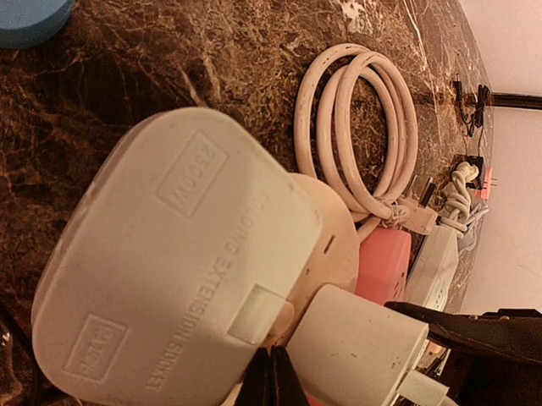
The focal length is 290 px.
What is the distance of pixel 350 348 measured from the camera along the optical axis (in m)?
0.083

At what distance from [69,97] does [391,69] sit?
0.169 metres

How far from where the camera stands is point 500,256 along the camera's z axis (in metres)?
0.603

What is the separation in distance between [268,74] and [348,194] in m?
0.072

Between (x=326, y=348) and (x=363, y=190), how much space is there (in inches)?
3.31

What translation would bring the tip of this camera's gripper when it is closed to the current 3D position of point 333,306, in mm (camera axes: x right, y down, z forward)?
(22, -18, 4)

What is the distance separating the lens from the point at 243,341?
0.211 feet

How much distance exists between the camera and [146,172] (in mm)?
44

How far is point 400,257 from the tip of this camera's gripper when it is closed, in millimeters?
95

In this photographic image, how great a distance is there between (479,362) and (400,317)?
0.086 metres

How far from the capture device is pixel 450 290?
0.436 metres

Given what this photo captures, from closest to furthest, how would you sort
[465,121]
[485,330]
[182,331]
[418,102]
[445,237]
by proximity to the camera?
[182,331] → [485,330] → [418,102] → [445,237] → [465,121]

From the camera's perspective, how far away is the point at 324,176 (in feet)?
0.457

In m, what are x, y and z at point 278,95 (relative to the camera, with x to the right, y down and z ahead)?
(0.006, -0.046, 0.117)

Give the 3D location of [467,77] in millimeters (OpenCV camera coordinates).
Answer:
(307, -191, 334)

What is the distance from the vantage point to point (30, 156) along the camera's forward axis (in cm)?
6.4

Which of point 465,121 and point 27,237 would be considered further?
point 465,121

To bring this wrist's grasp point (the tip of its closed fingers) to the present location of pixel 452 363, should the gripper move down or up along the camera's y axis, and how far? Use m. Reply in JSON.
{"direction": "down", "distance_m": 0.035}

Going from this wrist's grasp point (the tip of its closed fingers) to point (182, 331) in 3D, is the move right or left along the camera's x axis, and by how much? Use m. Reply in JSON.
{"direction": "left", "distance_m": 0.019}

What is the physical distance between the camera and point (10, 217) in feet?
0.204

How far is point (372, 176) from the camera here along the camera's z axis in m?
0.175

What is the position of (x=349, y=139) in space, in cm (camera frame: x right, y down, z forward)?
(4.1, -3.1, 13.4)

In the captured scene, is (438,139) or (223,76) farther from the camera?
(438,139)

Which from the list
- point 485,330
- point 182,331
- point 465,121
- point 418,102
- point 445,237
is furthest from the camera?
point 465,121

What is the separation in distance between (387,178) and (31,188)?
181mm

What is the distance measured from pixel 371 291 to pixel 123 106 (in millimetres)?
139

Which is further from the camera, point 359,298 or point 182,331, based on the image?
point 359,298
